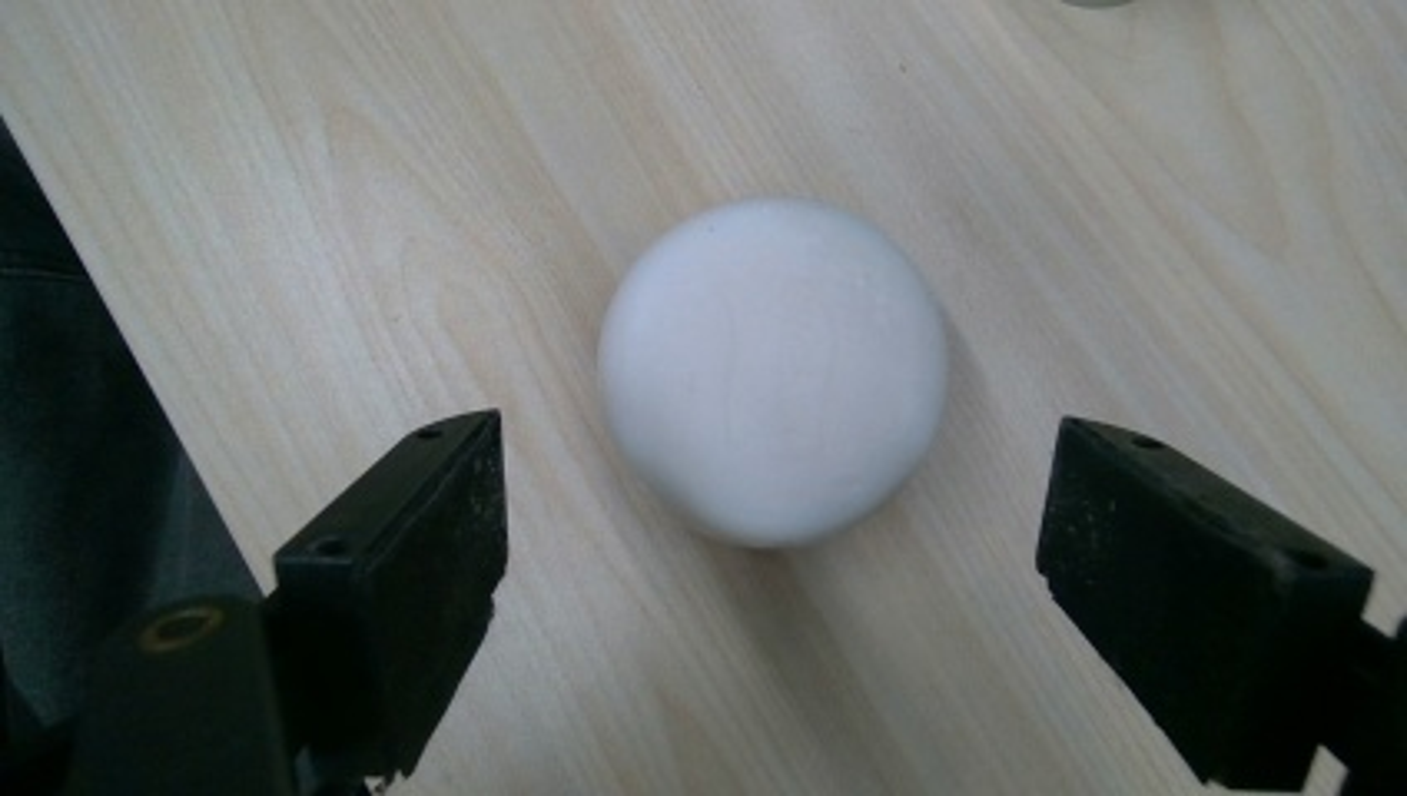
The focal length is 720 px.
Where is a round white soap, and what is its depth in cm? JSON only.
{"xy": [774, 346], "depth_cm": 12.8}
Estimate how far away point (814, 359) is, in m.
0.128
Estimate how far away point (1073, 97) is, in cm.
16.5
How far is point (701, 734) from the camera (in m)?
0.159
